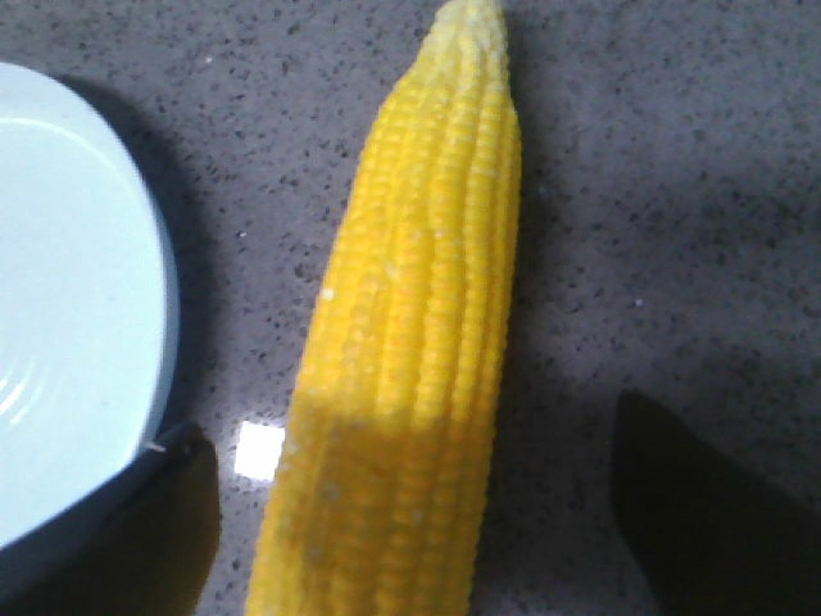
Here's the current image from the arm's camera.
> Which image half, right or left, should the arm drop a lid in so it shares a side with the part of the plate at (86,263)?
Left
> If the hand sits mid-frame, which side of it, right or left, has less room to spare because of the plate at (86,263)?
Left
